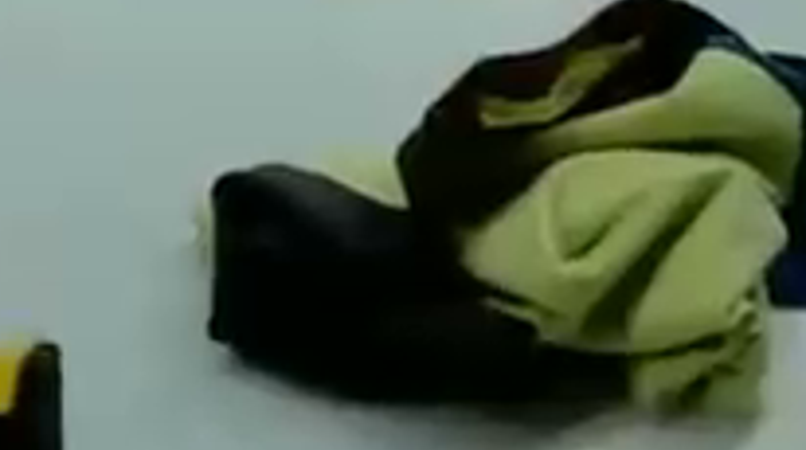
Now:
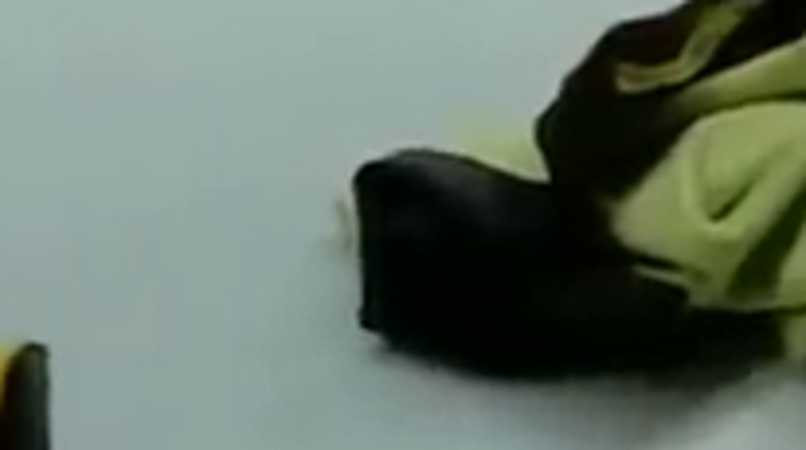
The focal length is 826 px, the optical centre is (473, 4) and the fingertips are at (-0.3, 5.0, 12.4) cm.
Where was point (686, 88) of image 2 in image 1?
[551, 127]
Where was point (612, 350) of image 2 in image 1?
[459, 380]
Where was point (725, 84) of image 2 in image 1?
[591, 127]
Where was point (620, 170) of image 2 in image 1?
[478, 202]
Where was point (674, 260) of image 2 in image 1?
[526, 295]
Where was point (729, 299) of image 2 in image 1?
[580, 338]
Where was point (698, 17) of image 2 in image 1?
[568, 59]
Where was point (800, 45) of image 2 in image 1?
[669, 95]
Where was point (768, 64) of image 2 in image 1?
[636, 112]
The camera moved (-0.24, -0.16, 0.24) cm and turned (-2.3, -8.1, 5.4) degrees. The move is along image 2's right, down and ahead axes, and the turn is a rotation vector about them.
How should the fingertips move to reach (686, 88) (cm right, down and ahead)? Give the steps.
Same point in image 1: (551, 127)
Lens distortion: small
With the camera's turn undone = (551, 127) rotated by (2.3, 8.1, -5.4) degrees = (680, 82)
Disparity in x = 680 - 686 = -6 px, too small to triangulate
Depth by eye ≈ 28.3 cm
Right of the camera ≈ 7.5 cm
Down from the camera ≈ 2.9 cm
From the fingertips = (right, down, depth) - fingertips = (7.5, 2.9, 28.3) - (-0.3, 5.0, 12.4) = (7.8, -2.1, 15.9) cm
Would the fingertips close on that exact spot? no
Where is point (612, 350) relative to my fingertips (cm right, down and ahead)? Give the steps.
Same point in image 1: (459, 380)
Lens distortion: too large to triangulate
Depth by eye ≈ 23.2 cm
Right of the camera ≈ 4.2 cm
Down from the camera ≈ 10.5 cm
From the fingertips = (right, down, depth) - fingertips = (4.2, 10.5, 23.2) - (-0.3, 5.0, 12.4) = (4.5, 5.5, 10.8) cm
Would the fingertips close on that exact spot? no
